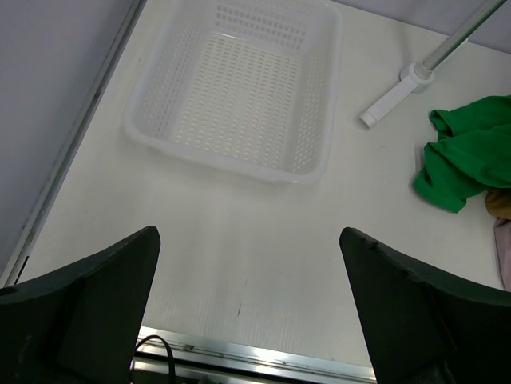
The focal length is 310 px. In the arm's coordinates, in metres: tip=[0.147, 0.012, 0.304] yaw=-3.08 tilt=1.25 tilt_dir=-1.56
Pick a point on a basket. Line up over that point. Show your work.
Basket: pixel (313, 120)
Spot straight below the gripper: (217, 289)
Error right in the picture ≈ 0.124 m
Error up in the picture ≈ 0.241 m
Picture right, in the arm's axes = (cos(yaw), sin(yaw)) = (cos(-3.08), sin(-3.08)) = (-0.998, -0.062)
Picture up, in the arm's axes = (-sin(yaw), cos(yaw)) = (0.062, -0.998)
Move = error right * picture right + error up * picture up = 0.124 * (-0.998, -0.062) + 0.241 * (0.062, -0.998) = (-0.109, -0.248) m
Target = tip + move = (0.147, 0.012) + (-0.109, -0.248) = (0.038, -0.236) m
Length of the move = sqrt((-0.109)^2 + (-0.248)^2) = 0.271 m
Lined up already (within 0.02 m)? 0.271 >= 0.02, so no
